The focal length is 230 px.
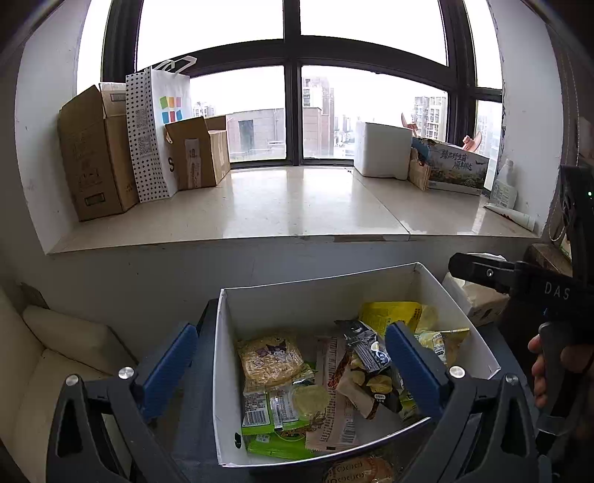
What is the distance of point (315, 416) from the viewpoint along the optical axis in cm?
21.0

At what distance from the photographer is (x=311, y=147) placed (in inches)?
31.79

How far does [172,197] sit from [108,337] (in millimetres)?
460

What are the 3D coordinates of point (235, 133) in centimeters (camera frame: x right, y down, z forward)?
(-22.1, -47.3, 75.7)

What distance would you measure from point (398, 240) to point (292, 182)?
0.357 m

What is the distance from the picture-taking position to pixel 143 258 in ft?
1.207

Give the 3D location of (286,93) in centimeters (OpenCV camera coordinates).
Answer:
(-2.5, -58.6, 66.2)

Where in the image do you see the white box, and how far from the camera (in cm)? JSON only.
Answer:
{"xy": [334, 290], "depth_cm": 30.0}

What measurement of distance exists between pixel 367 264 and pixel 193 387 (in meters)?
0.349

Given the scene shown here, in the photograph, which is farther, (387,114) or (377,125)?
(387,114)

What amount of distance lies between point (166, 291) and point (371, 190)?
1.799 feet

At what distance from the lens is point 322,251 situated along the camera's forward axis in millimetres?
373

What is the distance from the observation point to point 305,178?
65.1 centimetres

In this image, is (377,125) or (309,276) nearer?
(309,276)

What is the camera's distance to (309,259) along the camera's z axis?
380 millimetres

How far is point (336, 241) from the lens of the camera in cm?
36.5

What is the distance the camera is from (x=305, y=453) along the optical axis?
0.185 meters

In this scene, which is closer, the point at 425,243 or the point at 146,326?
the point at 425,243
